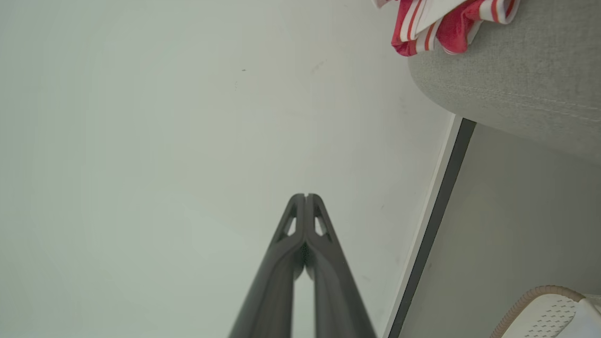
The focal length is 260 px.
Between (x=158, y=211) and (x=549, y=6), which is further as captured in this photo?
(x=158, y=211)

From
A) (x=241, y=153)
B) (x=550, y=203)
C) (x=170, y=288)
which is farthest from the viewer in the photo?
(x=170, y=288)

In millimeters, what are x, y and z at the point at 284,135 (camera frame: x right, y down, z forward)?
(-42, -83, 650)

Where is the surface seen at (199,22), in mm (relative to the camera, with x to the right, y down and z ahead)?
(-213, -308, 560)

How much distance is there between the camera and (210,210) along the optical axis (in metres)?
0.716

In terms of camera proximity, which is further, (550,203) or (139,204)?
(139,204)

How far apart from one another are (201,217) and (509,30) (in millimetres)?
728

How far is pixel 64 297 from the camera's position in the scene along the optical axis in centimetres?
79.7

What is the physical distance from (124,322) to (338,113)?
98.0 centimetres

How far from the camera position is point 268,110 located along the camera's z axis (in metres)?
0.628

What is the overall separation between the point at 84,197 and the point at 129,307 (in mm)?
405

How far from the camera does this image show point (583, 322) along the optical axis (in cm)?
32.3

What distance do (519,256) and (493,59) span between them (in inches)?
19.69

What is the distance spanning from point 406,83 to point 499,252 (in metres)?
0.447

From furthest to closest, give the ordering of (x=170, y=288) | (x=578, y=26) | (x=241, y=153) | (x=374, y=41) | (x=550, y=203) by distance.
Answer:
1. (x=170, y=288)
2. (x=241, y=153)
3. (x=374, y=41)
4. (x=550, y=203)
5. (x=578, y=26)

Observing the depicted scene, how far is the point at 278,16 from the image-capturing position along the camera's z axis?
0.562 m

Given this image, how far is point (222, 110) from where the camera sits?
624 mm

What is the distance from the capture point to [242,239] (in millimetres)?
751

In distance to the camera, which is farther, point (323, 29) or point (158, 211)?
point (158, 211)

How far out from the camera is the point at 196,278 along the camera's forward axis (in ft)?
2.605

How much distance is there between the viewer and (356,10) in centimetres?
56.2

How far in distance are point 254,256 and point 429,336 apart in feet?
2.014

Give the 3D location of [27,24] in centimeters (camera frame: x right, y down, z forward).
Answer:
(-57.8, -30.8, 54.0)
